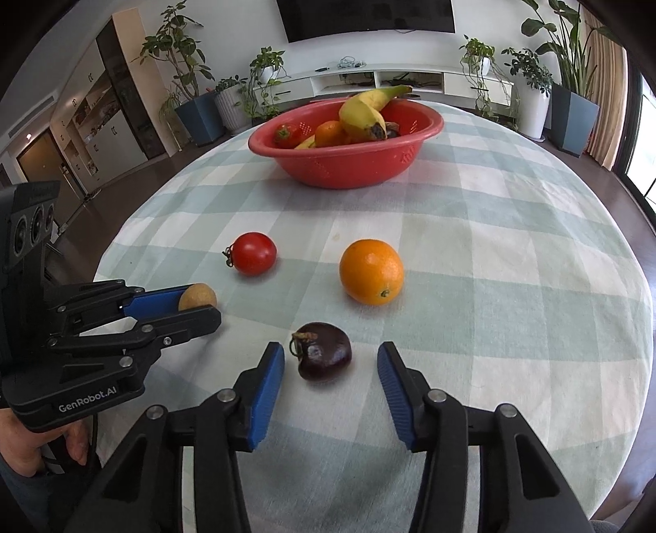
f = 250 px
### Depth to point (390, 185), please.
213 mm

### What is the true 3D distance from point (176, 278) to point (420, 338)?
200 mm

### Give me the depth of point (263, 274).
178 mm

### Depth to point (260, 471), please.
97 mm

### Compute the depth of point (420, 338) in camera coordinates.
129 mm

